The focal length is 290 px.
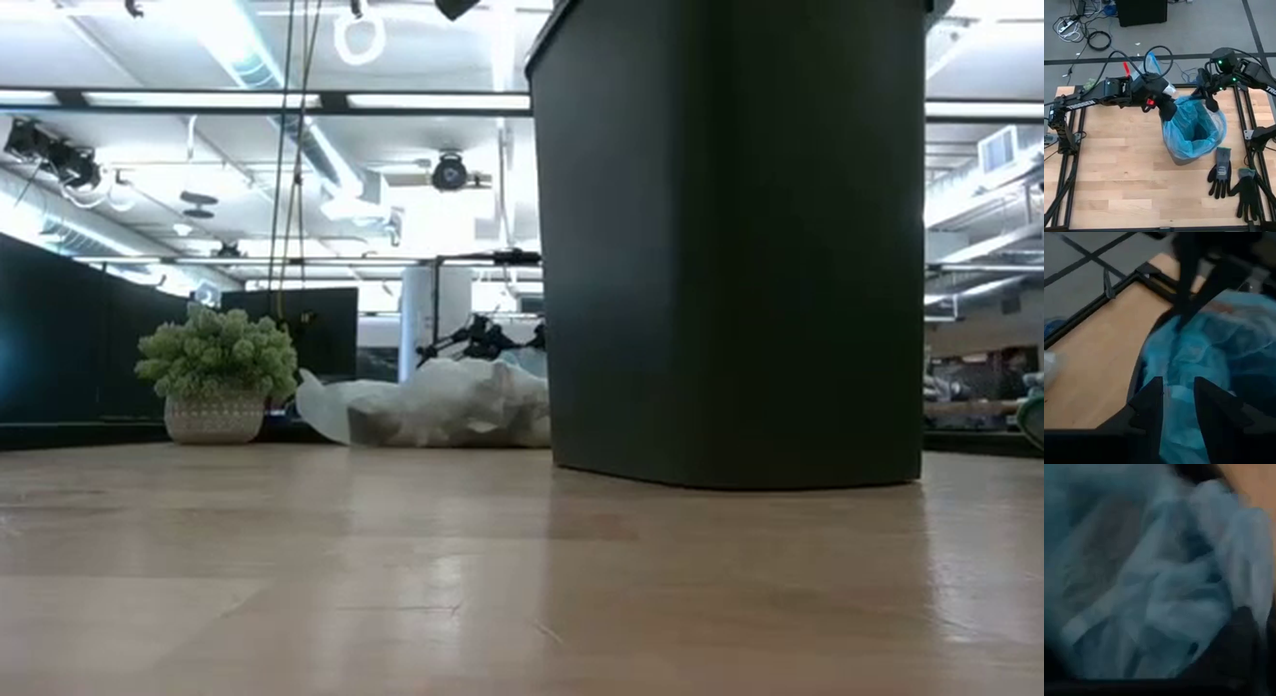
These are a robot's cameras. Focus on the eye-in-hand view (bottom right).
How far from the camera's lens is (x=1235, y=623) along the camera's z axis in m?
0.08

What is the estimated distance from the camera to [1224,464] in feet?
1.77

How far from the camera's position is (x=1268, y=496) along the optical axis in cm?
47.7

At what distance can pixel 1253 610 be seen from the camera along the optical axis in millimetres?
93

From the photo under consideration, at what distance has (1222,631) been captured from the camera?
0.260 ft

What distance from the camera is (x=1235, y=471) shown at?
52.3 centimetres

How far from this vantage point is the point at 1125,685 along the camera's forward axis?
0.04 metres

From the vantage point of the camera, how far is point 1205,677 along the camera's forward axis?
0.06 m

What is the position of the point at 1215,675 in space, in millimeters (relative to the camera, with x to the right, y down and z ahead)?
(11, 19, 58)

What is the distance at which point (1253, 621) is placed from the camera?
84 mm

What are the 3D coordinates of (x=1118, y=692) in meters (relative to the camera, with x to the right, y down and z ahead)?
(-0.005, 0.014, 0.037)
